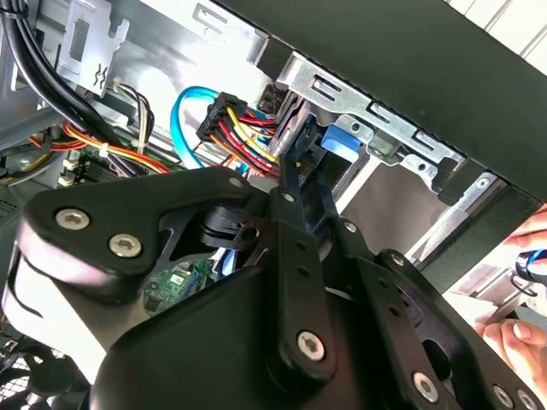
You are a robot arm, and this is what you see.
The blue bracket seen at (337, 142) has a depth from the camera of 14.2 cm.
By my estimate, the point at (515, 336) is 37.9 cm from the camera.
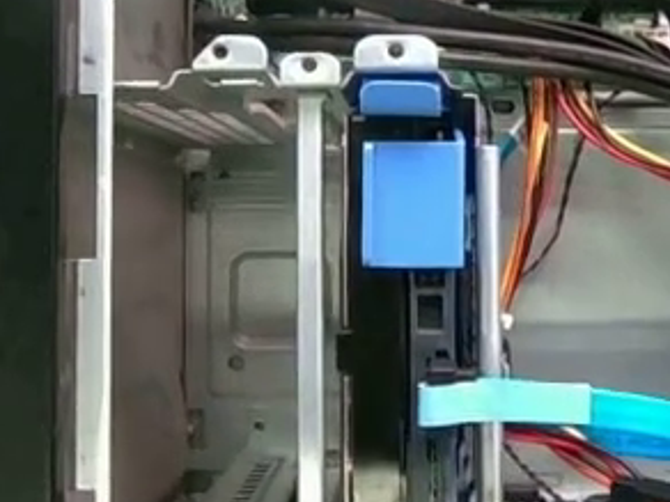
The drive cage seen at (223, 326) has a depth from the camera of 34.6 cm.
By my estimate, the disk seen at (421, 395) is 17.9 cm from the camera.
